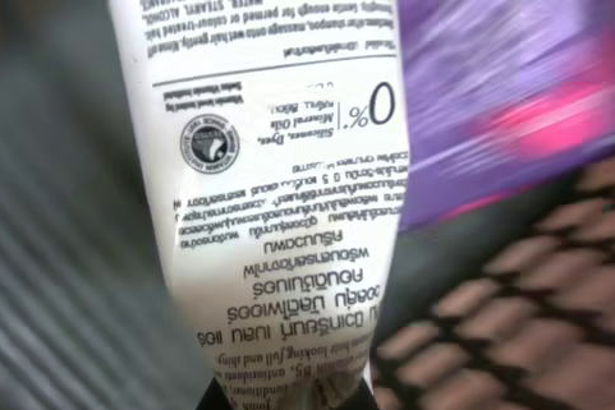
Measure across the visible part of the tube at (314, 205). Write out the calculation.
True size: about 4.4 cm
Edges: (154, 219), (403, 198)
Size in pixels = sqrt((403 - 154)^2 + (219 - 198)^2) = 250 px
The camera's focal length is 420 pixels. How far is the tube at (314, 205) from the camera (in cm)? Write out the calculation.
Distance from the camera = focal length * true size / size in pixels = 420 * 4.4 / 250 = 7.4 cm
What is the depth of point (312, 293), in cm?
6.9
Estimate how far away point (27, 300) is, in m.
0.217
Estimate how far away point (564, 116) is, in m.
0.173
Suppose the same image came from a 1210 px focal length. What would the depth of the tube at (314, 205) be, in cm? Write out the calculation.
Distance from the camera = focal length * true size / size in pixels = 1210 * 4.4 / 250 = 21.3 cm
